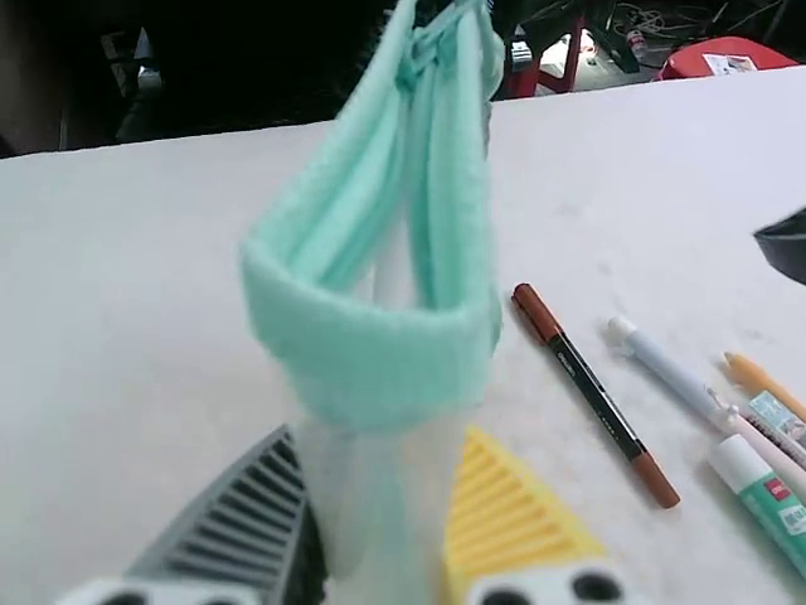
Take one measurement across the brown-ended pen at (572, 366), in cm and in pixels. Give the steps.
Physical size: about 13.7 cm
Edges: (516, 288), (672, 505)
Size in the image = sqrt((672 - 516)^2 + (505 - 288)^2) = 267 px
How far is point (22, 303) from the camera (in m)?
0.33
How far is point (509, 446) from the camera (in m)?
0.28
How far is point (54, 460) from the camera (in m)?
0.27
